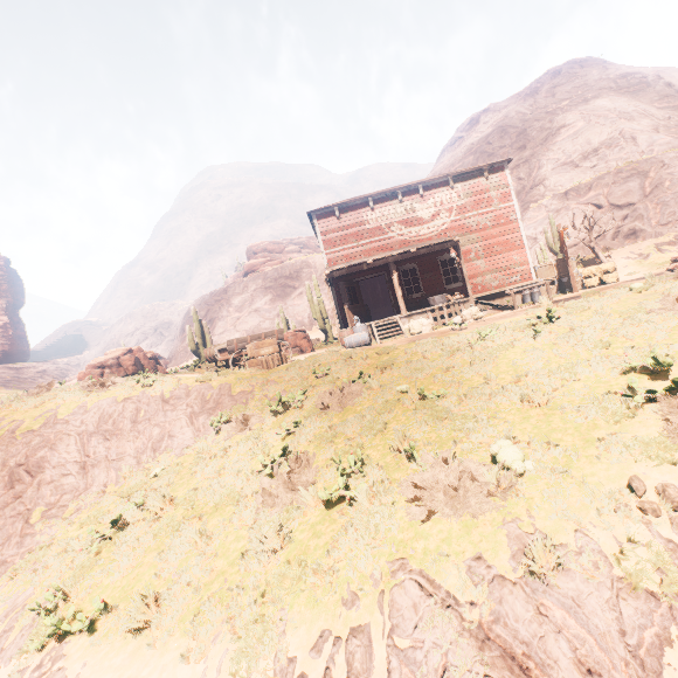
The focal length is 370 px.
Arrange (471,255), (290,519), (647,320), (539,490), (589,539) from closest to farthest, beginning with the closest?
(589,539), (539,490), (290,519), (647,320), (471,255)

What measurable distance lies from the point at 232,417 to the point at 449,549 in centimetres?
862

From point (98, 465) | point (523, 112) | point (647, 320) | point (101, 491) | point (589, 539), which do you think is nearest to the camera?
point (589, 539)

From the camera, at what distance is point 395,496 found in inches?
230

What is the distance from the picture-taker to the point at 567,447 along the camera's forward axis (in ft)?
18.3

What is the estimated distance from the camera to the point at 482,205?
18.6 metres

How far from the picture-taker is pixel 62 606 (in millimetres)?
6447

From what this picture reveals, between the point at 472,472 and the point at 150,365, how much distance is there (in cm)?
2018

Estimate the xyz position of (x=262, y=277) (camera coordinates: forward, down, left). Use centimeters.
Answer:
(5504, -908, 1126)

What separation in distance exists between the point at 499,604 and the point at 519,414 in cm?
357

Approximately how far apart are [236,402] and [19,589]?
6.44 m

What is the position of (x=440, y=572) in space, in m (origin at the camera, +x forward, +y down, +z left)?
(4.45, 2.75, -1.19)

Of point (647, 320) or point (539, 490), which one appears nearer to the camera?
point (539, 490)

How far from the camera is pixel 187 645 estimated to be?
16.2 ft

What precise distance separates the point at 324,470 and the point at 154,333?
72132mm

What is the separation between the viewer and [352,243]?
18.9m

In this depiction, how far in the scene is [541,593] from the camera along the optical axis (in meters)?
3.93

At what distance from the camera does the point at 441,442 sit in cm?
681

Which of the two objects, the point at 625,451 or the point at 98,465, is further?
the point at 98,465

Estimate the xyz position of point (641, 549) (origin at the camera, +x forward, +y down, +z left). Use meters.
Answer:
(3.97, 2.23, -3.20)

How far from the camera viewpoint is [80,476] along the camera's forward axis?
33.9 feet

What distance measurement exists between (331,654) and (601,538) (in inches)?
128

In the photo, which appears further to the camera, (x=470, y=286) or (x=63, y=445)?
(x=470, y=286)
